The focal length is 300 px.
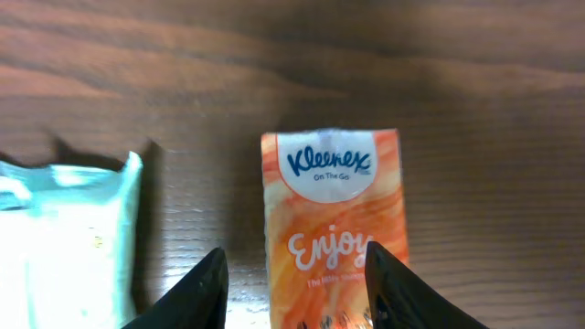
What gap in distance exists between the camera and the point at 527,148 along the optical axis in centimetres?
14.4

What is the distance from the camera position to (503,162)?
0.466 feet

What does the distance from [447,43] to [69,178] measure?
0.576ft

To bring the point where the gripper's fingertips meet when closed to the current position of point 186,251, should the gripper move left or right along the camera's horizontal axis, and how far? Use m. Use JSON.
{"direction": "left", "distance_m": 0.044}

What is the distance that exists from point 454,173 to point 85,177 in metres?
0.158

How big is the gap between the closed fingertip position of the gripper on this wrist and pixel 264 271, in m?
0.037

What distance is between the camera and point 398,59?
5.54 inches

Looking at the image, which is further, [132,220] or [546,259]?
[546,259]

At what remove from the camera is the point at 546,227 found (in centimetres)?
14.1

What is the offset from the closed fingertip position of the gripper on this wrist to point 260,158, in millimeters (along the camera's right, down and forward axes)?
(-13, -37, 36)

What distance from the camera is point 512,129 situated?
14.4cm

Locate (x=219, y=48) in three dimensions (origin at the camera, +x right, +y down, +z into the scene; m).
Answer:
(-0.031, -0.051, 0.133)

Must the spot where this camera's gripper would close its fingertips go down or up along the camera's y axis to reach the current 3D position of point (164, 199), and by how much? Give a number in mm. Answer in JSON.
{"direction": "up", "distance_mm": 19}

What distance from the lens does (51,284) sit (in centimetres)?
9.4

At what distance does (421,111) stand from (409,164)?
1.02 inches

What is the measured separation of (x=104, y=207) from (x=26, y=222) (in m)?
0.023

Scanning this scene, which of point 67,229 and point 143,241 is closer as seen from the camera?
point 67,229

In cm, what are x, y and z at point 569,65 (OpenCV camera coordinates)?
(14.2, -5.0, 14.9)

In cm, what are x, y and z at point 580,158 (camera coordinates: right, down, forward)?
(14.4, -0.2, 14.6)

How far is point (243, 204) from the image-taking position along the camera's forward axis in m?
0.129

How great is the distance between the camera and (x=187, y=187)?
0.127 meters

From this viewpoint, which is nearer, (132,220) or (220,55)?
(132,220)

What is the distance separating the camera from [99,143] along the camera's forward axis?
12.5 cm

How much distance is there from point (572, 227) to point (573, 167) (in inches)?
1.14

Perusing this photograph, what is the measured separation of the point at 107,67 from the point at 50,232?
72mm
